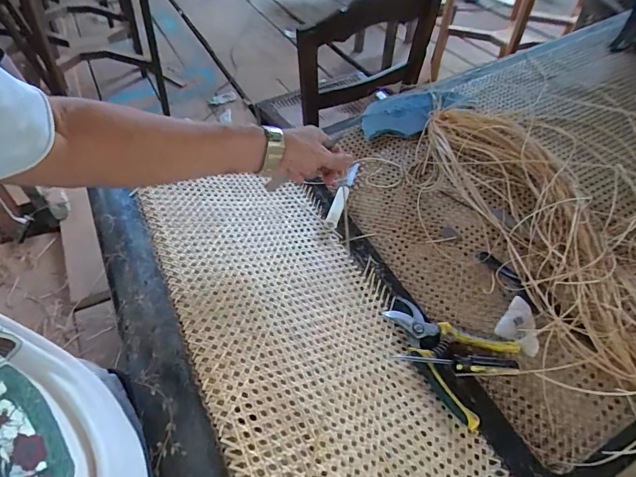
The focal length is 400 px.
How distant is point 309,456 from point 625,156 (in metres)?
0.827

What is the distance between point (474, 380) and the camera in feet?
1.759

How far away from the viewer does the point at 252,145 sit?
476 mm

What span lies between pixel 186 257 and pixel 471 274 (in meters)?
0.436

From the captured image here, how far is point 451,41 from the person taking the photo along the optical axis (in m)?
2.492

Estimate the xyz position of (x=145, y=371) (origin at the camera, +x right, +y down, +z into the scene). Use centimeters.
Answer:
(-19.0, 14.6, 43.5)

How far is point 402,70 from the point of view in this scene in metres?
1.230

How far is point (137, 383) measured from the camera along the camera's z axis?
433mm

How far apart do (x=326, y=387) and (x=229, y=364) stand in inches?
4.64

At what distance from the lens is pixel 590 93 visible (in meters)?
0.913

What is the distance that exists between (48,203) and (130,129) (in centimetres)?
158.2

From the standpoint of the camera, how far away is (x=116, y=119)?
0.398 m

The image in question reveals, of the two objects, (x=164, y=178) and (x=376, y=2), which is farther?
(x=376, y=2)

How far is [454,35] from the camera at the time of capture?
2.357 meters

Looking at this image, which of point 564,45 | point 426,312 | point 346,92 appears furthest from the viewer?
point 346,92

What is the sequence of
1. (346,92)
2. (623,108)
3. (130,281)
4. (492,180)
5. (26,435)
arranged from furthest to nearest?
(346,92), (623,108), (492,180), (130,281), (26,435)

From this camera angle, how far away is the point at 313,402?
17.63 inches

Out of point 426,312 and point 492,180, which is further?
point 492,180

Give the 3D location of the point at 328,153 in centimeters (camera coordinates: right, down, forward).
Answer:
(1.5, -11.9, 55.4)

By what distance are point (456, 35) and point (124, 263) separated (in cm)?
245.2

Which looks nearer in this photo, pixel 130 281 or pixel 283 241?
pixel 130 281

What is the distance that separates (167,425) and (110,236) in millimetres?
285

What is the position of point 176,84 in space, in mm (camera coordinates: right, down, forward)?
(-938, -1026, 2636)
